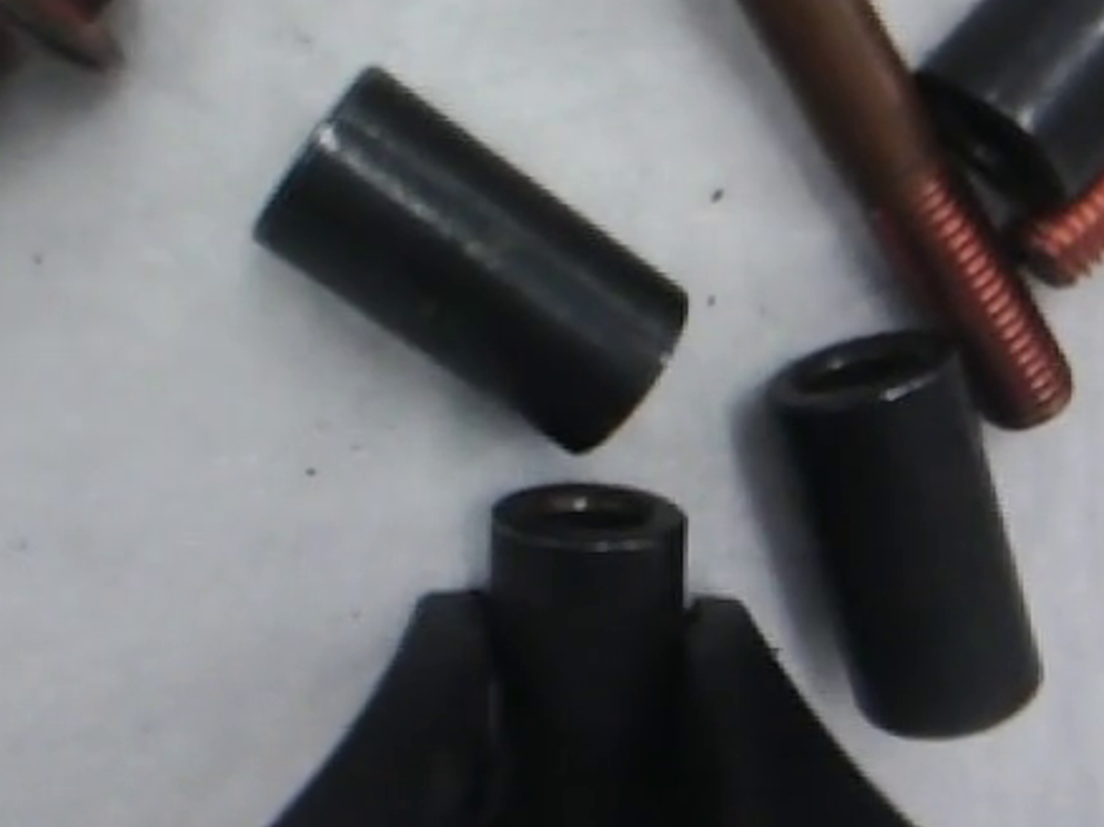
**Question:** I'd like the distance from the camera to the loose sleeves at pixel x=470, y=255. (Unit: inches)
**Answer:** 3.9in.

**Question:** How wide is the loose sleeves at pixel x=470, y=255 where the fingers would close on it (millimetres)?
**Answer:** 17mm.

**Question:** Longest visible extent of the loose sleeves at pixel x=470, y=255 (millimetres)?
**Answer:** 35mm.

